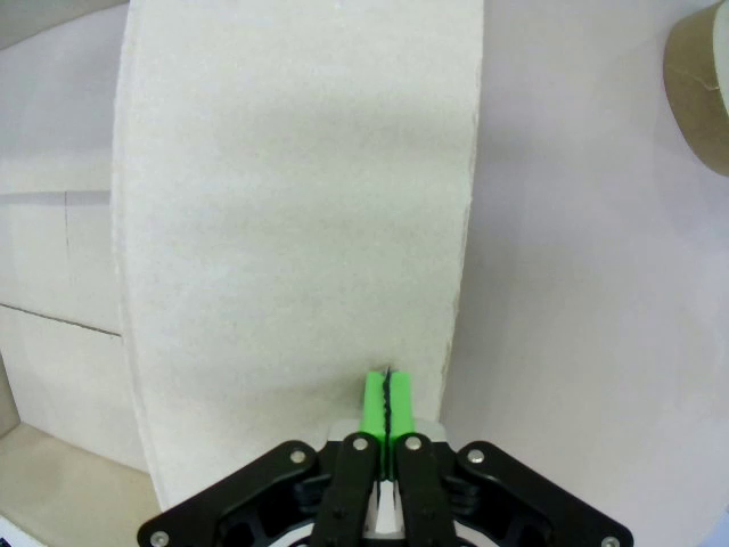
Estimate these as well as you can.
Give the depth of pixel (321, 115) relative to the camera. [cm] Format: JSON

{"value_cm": 11.8}

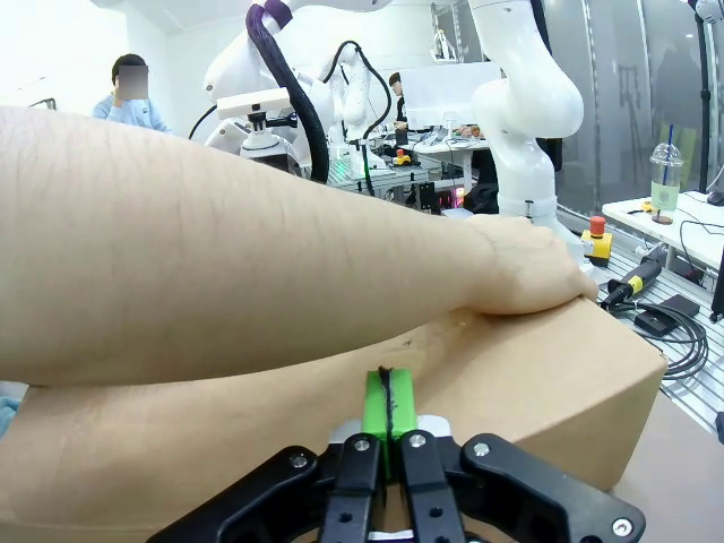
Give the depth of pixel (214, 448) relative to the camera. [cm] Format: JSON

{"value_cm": 15.4}

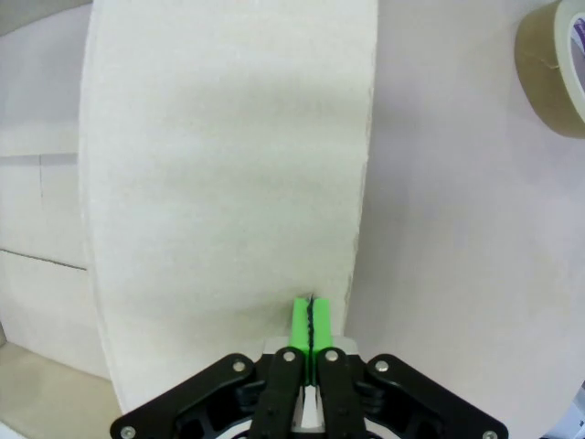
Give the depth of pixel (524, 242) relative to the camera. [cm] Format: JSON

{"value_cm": 21.9}

